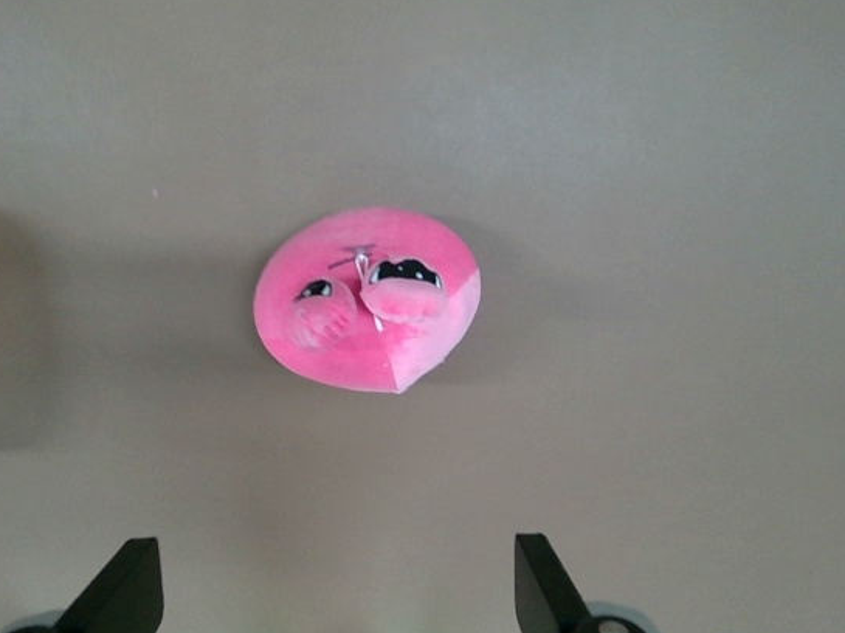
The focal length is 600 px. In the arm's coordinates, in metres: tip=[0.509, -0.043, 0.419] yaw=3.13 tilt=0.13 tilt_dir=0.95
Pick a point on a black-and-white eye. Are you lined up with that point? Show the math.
Black-and-white eye: at (391, 270)
Where the gripper would land: (388, 329)
Error right in the picture ~ 0.003 m
Error up in the picture ~ 0.042 m
Picture right, in the arm's axes = (cos(yaw), sin(yaw)) = (cos(3.13), sin(3.13)) = (-1.000, 0.012)
Picture up, in the arm's axes = (-sin(yaw), cos(yaw)) = (-0.012, -1.000)
Move = error right * picture right + error up * picture up = 0.003 * (-1.000, 0.012) + 0.042 * (-0.012, -1.000) = (-0.004, -0.042) m
Goal = tip + move = (0.509, -0.043) + (-0.004, -0.042) = (0.505, -0.085) m
Length of the move = sqrt((-0.004)**2 + (-0.042)**2) = 0.042 m
Lined up (within 0.02 m)? 0.042 >= 0.02, so no
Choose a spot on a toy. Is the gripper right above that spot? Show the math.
Toy: at (366, 298)
Where the gripper would land: (388, 329)
Error right in the picture ~ -0.013 m
Error up in the picture ~ 0.025 m
Picture right, in the arm's axes = (cos(yaw), sin(yaw)) = (cos(3.13), sin(3.13)) = (-1.000, 0.012)
Picture up, in the arm's axes = (-sin(yaw), cos(yaw)) = (-0.012, -1.000)
Move = error right * picture right + error up * picture up = -0.013 * (-1.000, 0.012) + 0.025 * (-0.012, -1.000) = (0.013, -0.025) m
Goal = tip + move = (0.509, -0.043) + (0.013, -0.025) = (0.522, -0.068) m
Length of the move = sqrt(0.013**2 + (-0.025)**2) = 0.028 m
Lined up (within 0.02 m)? 0.028 >= 0.02, so no
